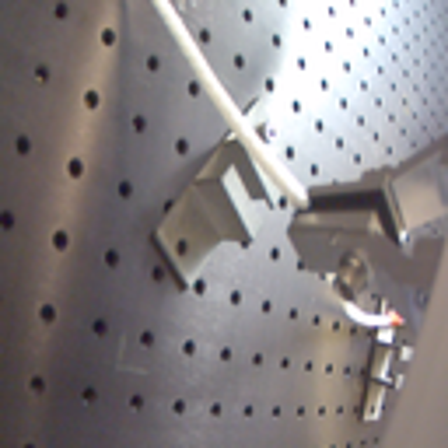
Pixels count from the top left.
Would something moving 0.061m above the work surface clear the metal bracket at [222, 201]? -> yes
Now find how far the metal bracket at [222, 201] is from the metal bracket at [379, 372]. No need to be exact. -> 0.22m
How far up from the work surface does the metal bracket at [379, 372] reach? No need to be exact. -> 0.03m
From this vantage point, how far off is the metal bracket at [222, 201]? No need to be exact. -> 0.17m
